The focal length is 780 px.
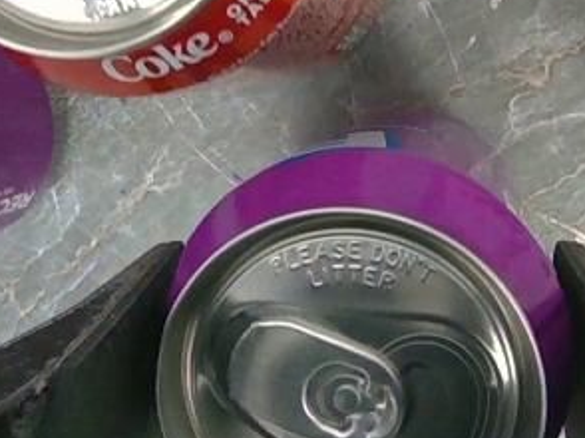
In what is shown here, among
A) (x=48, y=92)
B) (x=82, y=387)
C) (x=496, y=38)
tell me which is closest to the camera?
(x=82, y=387)

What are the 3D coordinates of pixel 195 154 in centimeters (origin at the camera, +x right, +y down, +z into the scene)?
(-2.7, -1.9, 22.5)

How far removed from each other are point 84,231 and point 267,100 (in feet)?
0.22

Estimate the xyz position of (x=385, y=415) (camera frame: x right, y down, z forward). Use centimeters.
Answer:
(1.2, 2.6, 10.3)

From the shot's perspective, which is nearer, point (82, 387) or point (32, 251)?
point (82, 387)

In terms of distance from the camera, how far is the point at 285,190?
108 millimetres

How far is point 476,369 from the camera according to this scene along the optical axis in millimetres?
101

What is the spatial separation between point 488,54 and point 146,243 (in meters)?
0.11

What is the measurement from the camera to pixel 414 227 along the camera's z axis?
0.10m

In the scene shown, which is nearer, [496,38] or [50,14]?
[50,14]

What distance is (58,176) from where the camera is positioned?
235mm

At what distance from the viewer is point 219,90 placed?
0.22 m

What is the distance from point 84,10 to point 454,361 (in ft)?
0.22

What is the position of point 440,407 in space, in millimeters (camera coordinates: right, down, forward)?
(20, 25, 103)

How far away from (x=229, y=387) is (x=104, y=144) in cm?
13.7

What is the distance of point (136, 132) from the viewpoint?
0.23 metres

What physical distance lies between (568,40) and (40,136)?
145 millimetres

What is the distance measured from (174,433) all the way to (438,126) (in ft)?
0.45

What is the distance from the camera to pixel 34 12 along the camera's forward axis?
10.7 centimetres

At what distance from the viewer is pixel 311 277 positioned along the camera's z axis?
0.10m

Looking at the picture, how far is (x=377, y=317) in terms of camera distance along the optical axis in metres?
0.10

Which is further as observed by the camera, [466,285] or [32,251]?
[32,251]

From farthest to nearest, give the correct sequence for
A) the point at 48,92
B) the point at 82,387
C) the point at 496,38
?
the point at 48,92 > the point at 496,38 > the point at 82,387
